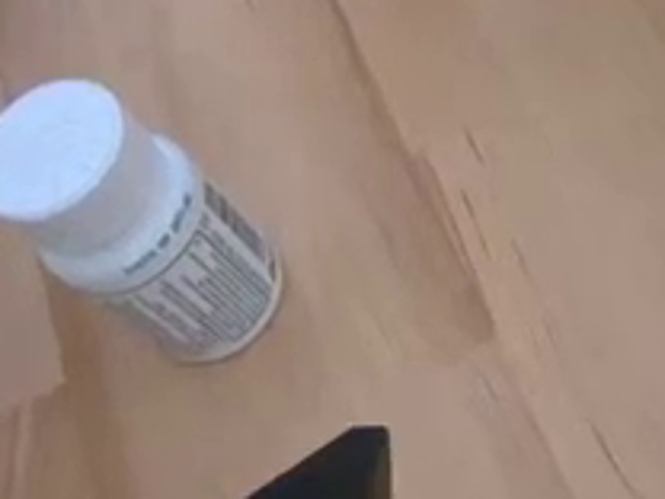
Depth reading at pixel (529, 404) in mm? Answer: 302 mm
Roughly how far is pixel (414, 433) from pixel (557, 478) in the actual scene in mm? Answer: 47 mm
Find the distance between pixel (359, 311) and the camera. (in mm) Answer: 338 mm
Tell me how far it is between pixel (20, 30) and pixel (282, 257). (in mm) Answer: 179 mm
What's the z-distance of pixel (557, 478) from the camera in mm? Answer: 289 mm
